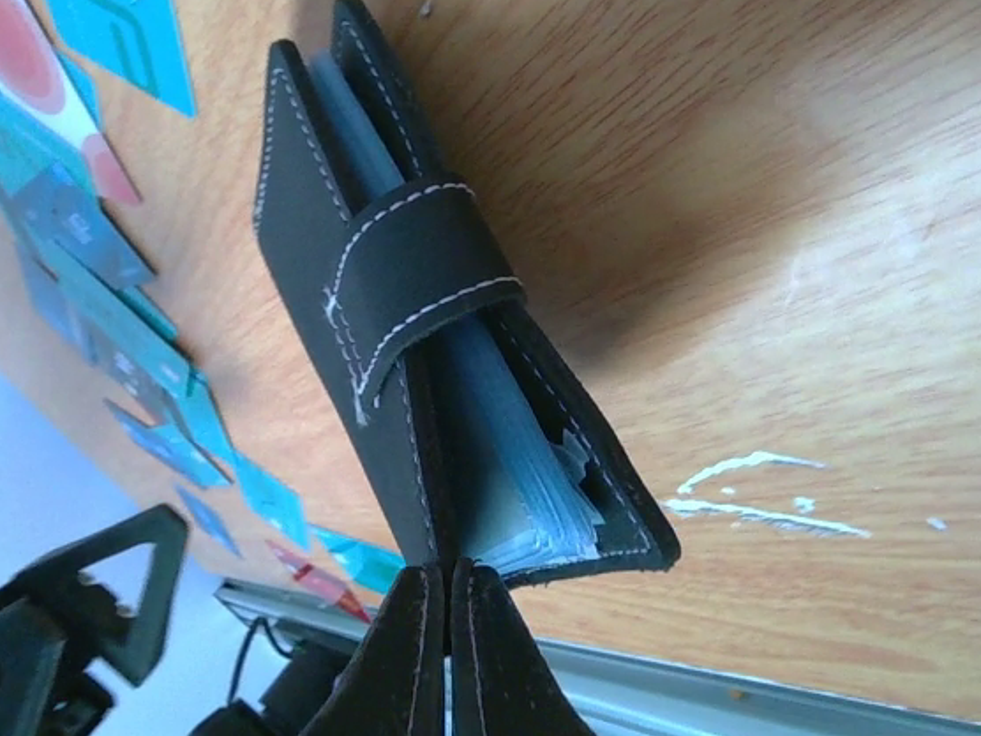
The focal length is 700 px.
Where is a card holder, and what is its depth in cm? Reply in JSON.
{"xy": [399, 286], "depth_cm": 10.0}
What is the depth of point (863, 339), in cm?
11.0
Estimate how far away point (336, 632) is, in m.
0.522
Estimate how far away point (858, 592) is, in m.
0.151
